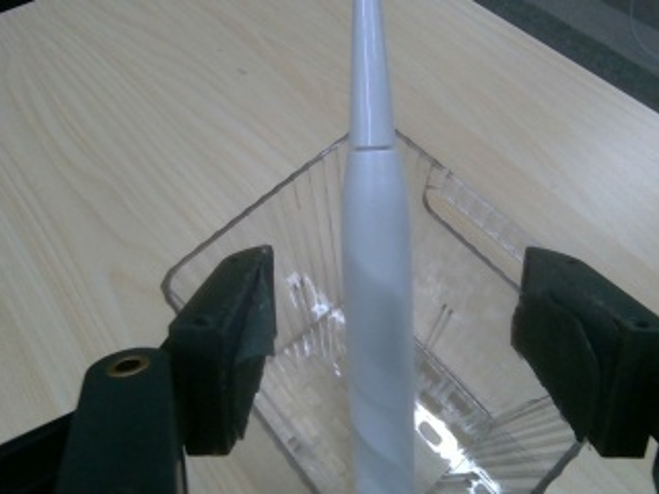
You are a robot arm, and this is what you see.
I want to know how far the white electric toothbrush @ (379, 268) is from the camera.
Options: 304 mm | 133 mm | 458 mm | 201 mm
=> 133 mm
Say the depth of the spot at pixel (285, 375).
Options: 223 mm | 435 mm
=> 223 mm
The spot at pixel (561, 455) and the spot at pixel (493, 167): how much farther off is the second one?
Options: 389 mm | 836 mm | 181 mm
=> 181 mm
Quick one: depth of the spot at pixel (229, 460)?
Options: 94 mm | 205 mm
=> 205 mm
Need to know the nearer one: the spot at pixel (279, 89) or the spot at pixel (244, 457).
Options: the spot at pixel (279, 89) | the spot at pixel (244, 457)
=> the spot at pixel (244, 457)
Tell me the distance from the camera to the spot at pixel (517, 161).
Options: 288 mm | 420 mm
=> 288 mm
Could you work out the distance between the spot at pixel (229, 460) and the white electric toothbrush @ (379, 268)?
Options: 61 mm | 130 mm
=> 130 mm
